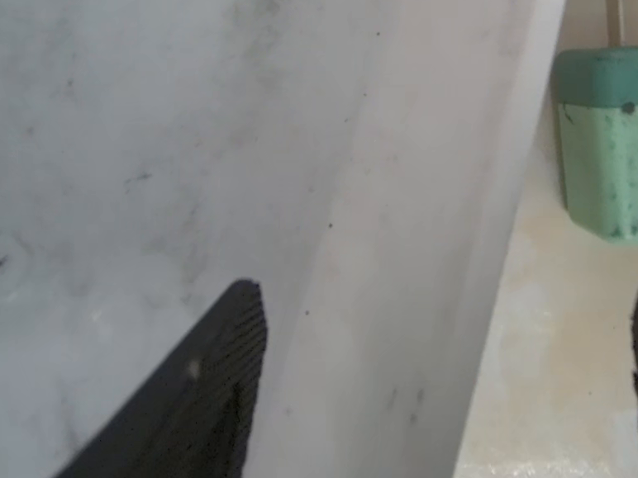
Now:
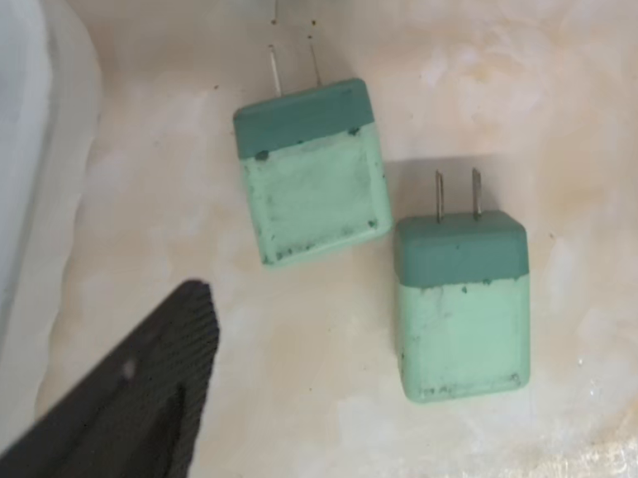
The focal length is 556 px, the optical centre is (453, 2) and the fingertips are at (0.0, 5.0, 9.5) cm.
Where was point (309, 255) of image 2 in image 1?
out of view
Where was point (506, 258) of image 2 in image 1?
out of view
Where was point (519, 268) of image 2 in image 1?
out of view
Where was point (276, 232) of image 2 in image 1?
[633, 201]
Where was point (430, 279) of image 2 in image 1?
out of view
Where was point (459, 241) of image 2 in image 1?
out of view
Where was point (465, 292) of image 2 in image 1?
out of view
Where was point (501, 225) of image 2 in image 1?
out of view
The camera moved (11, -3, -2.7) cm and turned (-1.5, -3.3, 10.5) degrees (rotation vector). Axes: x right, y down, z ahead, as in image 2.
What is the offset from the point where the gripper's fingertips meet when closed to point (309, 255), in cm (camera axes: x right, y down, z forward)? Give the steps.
Same point in image 1: out of view, so can't triangulate
Depth by eye ≈ 16.4 cm
Right of the camera ≈ -4.2 cm
Down from the camera ≈ 7.0 cm
From the fingertips = (right, down, depth) − fingertips = (-4.2, 7.0, 16.4) − (0.0, 5.0, 9.5) = (-4.2, 2.0, 6.9) cm
Between the fingers? no
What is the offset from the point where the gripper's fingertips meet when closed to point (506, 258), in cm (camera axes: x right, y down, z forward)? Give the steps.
Same point in image 1: out of view, so can't triangulate
Depth by eye ≈ 17.3 cm
Right of the camera ≈ 1.7 cm
Down from the camera ≈ 7.5 cm
From the fingertips = (right, down, depth) − fingertips = (1.7, 7.5, 17.3) − (0.0, 5.0, 9.5) = (1.7, 2.5, 7.8) cm
Between the fingers? no
